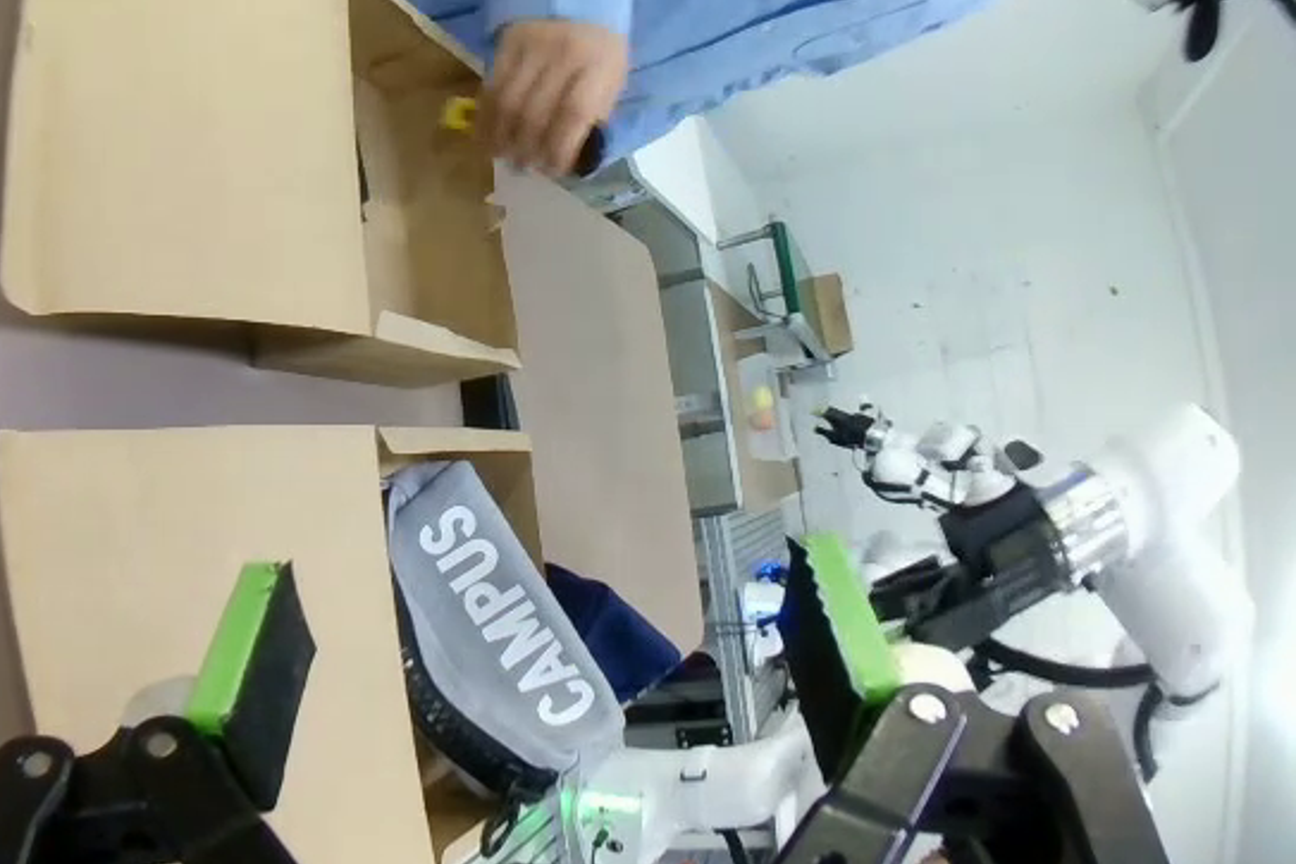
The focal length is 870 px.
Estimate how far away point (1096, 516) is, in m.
0.49
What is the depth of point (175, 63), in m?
0.38
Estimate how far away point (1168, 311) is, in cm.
319.0
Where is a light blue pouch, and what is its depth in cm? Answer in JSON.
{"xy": [497, 616], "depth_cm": 50.6}
